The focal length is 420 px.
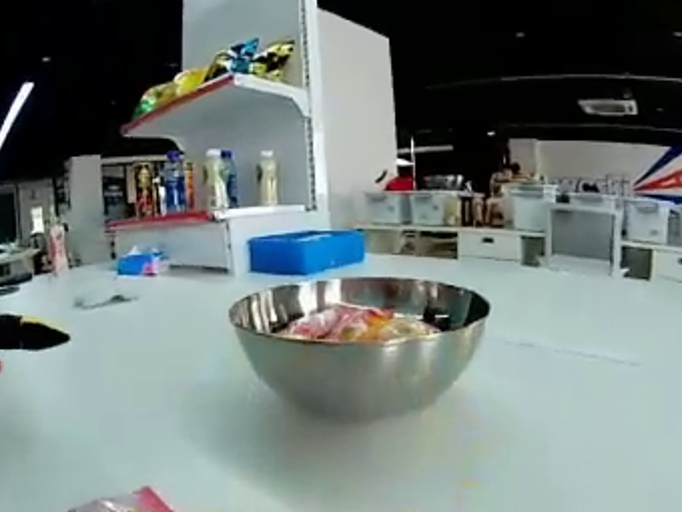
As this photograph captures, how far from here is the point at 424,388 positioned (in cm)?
25.9

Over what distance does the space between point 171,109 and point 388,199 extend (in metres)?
1.961

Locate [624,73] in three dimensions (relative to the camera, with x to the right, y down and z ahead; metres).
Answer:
(3.360, -2.301, 3.864)

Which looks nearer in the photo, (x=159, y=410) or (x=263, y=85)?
(x=159, y=410)

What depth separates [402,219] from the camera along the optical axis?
293.6cm

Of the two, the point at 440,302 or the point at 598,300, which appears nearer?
the point at 440,302

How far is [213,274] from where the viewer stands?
3.623 feet

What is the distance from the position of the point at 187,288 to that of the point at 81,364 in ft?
1.566

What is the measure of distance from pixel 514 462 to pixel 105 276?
1294 mm

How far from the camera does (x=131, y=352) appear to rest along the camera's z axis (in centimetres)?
49.2

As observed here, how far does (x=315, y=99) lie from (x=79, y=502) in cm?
127.6

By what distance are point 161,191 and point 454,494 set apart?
128.6 centimetres

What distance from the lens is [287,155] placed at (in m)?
1.313

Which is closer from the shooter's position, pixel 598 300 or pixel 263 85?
pixel 598 300

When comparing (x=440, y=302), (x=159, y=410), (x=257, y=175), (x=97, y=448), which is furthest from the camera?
(x=257, y=175)

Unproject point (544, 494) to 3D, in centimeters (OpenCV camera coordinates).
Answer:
(12.7, 13.8, 20.4)

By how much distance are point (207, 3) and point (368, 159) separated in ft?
6.710

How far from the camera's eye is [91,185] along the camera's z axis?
638.2cm

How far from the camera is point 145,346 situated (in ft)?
1.676

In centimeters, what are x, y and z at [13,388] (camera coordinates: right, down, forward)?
(-38.1, 14.0, 36.5)

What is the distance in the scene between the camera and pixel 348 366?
0.785 ft

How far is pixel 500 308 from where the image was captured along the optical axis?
64.2 centimetres

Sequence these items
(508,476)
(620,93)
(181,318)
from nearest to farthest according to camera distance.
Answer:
1. (508,476)
2. (181,318)
3. (620,93)
